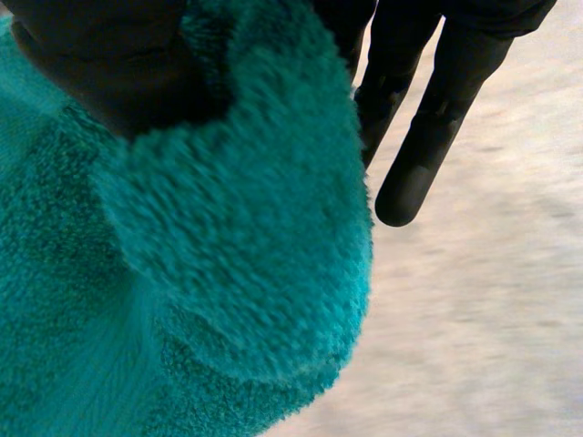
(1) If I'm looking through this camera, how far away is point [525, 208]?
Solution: It's 48.5 centimetres away.
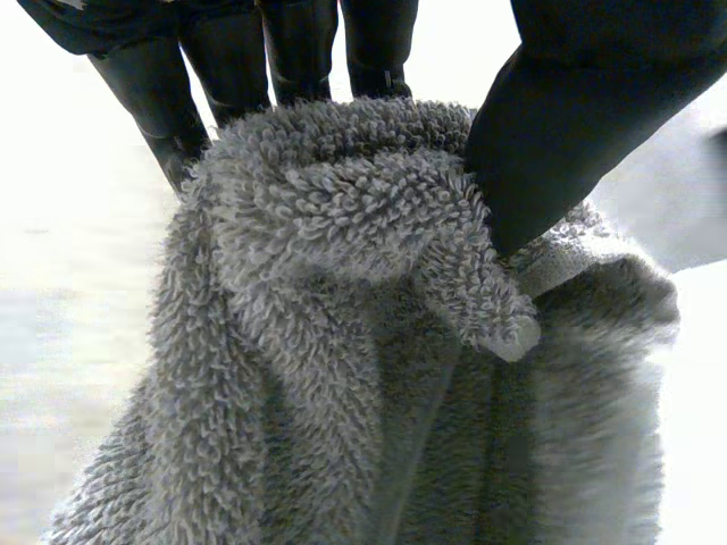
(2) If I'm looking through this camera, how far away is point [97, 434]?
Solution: It's 48.8 centimetres away.
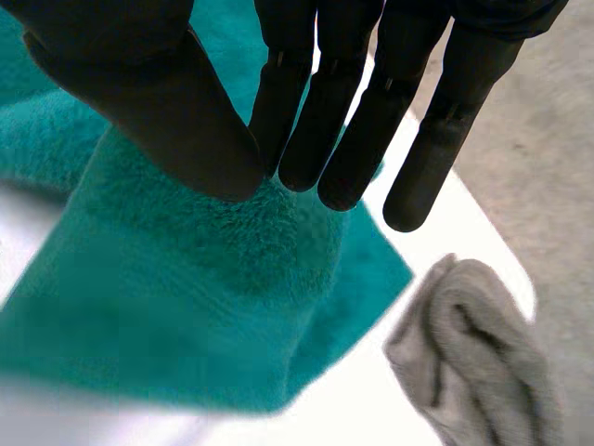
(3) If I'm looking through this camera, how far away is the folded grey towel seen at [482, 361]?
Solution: It's 31.8 centimetres away.
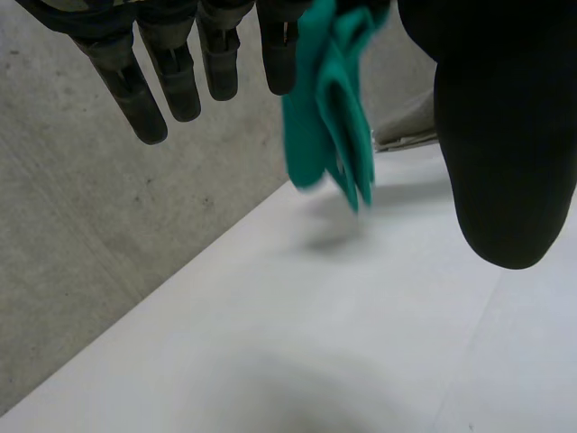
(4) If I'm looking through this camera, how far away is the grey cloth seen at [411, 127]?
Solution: It's 60.8 centimetres away.
